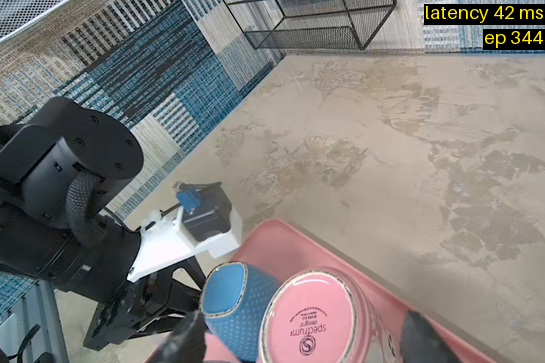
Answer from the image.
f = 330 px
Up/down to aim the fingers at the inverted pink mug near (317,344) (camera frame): down
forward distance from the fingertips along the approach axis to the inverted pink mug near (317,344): 78 mm
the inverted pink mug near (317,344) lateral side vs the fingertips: right
